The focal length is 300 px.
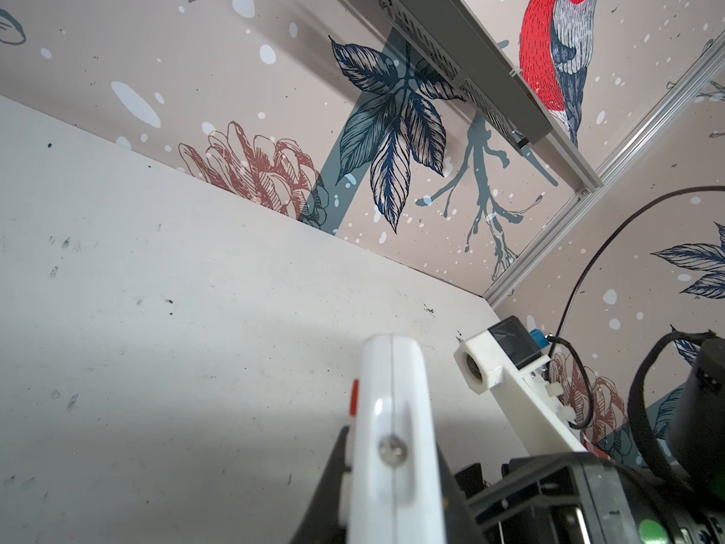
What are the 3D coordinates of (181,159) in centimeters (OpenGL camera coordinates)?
(-28.9, 17.0, -51.3)

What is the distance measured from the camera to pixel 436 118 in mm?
593

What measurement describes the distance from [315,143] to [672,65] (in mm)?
824

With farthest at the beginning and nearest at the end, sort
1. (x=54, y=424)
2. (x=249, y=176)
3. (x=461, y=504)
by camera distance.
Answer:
(x=249, y=176), (x=54, y=424), (x=461, y=504)

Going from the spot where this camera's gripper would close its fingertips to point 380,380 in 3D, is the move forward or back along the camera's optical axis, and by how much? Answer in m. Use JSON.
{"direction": "back", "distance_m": 0.021}

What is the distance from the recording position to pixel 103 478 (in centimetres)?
20.1

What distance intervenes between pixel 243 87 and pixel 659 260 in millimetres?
886

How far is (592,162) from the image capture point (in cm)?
74.6

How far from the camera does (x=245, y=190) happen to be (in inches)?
22.33

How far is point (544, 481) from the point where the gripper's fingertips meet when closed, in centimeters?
8.4

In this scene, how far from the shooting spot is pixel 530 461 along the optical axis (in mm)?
142

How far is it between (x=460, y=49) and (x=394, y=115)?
0.666ft

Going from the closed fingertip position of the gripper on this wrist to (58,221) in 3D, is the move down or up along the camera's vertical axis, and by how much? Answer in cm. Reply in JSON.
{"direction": "up", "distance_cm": 9.3}

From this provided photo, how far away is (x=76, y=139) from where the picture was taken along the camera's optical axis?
1.334 feet

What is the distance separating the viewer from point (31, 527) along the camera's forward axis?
0.571 ft

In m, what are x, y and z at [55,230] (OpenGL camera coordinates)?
(-0.280, 0.036, -0.302)

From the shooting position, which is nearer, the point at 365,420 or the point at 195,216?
the point at 365,420

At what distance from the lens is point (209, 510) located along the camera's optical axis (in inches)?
8.47

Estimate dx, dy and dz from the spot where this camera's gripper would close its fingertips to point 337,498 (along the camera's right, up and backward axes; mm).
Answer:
(-11, 4, 28)

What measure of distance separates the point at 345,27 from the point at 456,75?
19.6cm

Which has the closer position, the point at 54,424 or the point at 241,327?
the point at 54,424

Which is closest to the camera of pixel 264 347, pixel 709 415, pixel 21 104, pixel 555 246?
pixel 709 415

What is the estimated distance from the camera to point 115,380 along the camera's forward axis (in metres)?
0.24

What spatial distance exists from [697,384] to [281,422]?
11.47 inches

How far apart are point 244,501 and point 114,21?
533 millimetres

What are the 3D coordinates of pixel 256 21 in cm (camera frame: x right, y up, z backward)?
(-14.8, 33.3, -43.9)
